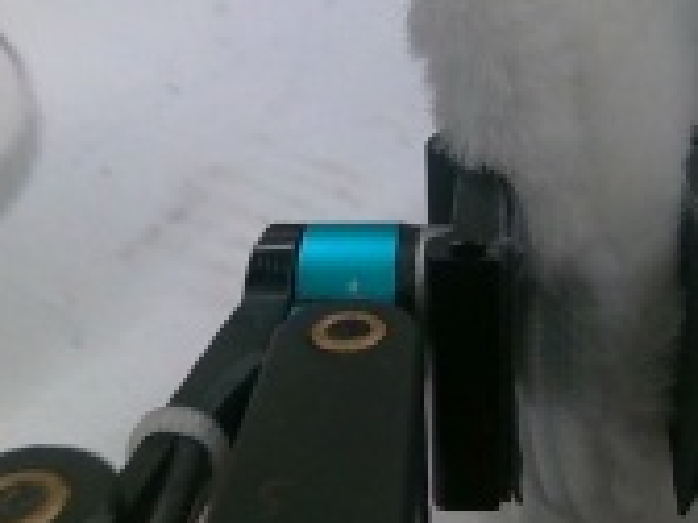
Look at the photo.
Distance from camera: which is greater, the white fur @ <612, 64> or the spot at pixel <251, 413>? The white fur @ <612, 64>
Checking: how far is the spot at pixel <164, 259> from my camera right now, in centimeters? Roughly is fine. 25cm
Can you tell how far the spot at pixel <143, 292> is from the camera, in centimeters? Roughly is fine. 24cm
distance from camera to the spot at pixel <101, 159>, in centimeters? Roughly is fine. 28cm
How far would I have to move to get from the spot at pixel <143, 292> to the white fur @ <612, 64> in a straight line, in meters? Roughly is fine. 0.16m
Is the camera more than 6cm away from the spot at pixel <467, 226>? Yes
